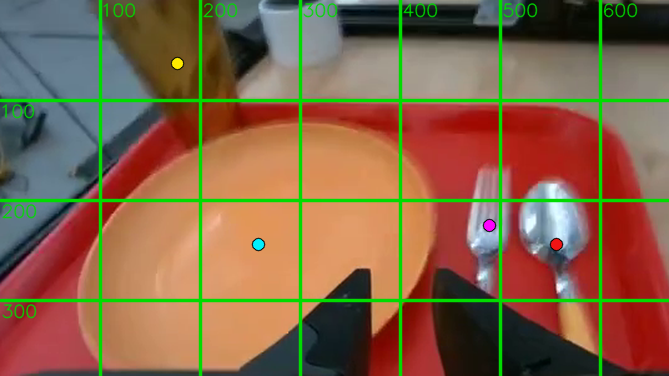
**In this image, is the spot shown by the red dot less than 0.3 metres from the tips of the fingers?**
yes

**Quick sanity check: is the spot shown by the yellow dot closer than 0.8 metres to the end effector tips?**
yes

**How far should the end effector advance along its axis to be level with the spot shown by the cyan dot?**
Roughly 0.203 metres ahead of the tips.

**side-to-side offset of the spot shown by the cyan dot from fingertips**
Should be 0.093 metres to the left.

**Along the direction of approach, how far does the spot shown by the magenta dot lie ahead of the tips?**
0.182 metres forward.

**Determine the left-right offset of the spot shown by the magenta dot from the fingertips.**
About 0.083 metres to the right, I think.

